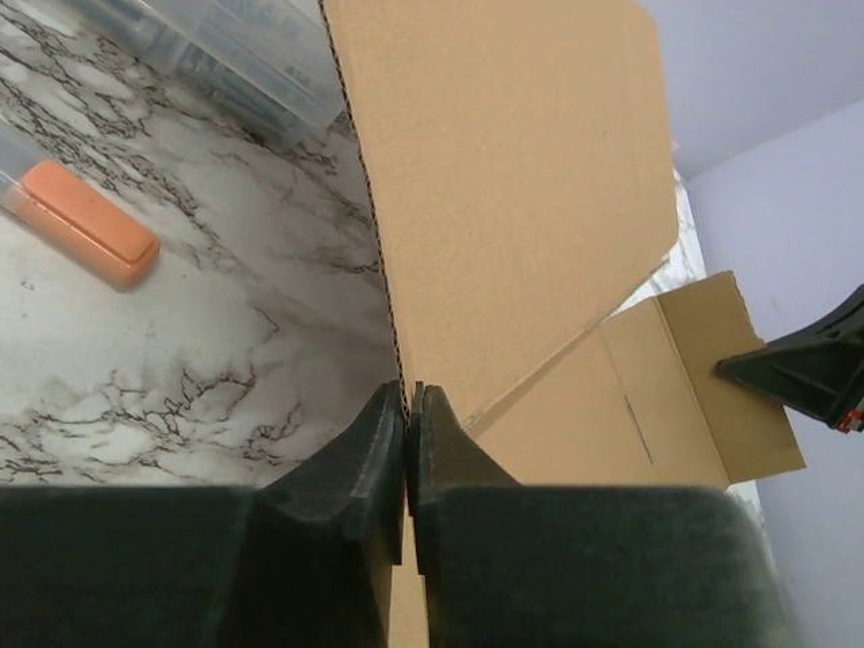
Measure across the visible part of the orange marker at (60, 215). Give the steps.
Actual span ~ 2.4 cm
Endpoints: (43, 238), (86, 182)
Apparent span = sqrt((86 - 43)**2 + (238 - 182)**2) = 71 px
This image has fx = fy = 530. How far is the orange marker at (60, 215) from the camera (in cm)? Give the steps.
Distance = focal length * actual span / apparent span = 530 * 2.4 / 71 = 17.9 cm
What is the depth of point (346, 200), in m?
0.296
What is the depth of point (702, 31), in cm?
62.9
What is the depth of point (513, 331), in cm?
21.4
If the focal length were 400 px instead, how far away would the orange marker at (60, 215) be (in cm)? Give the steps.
Distance = focal length * actual span / apparent span = 400 * 2.4 / 71 = 13.5 cm
